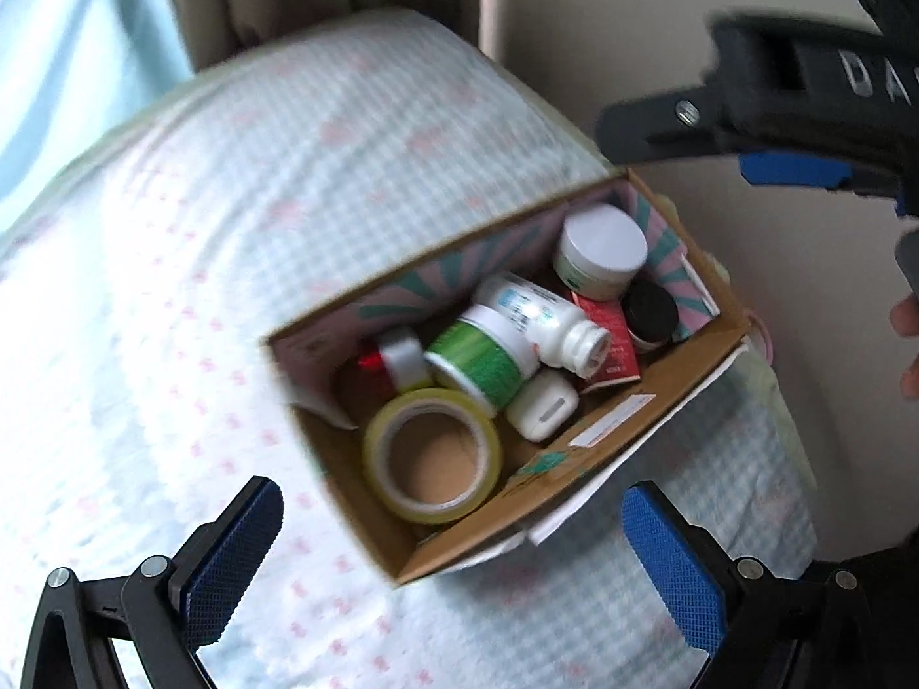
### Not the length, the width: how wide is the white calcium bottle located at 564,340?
~0.039 m

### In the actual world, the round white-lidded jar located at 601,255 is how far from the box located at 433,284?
~0.126 m

